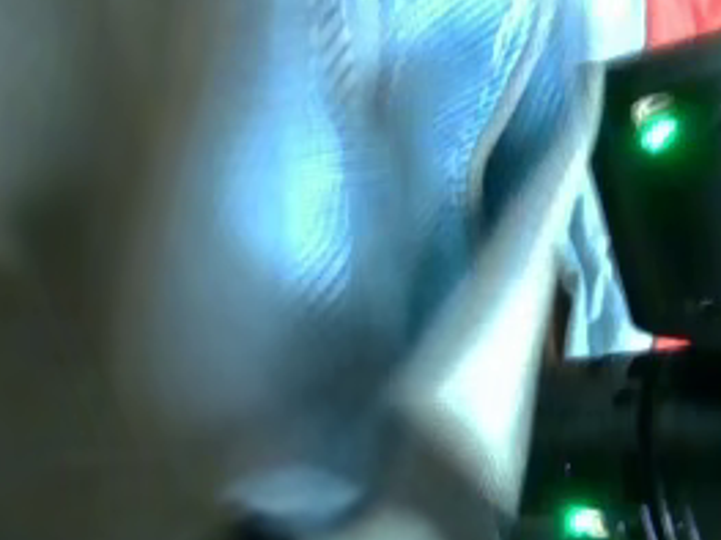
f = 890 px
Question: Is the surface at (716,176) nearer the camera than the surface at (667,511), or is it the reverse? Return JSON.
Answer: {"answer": "surface at (716,176)"}

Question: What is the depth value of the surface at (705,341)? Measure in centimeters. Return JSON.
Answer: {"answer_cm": 17.4}

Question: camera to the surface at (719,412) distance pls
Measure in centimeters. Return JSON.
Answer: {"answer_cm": 17.6}

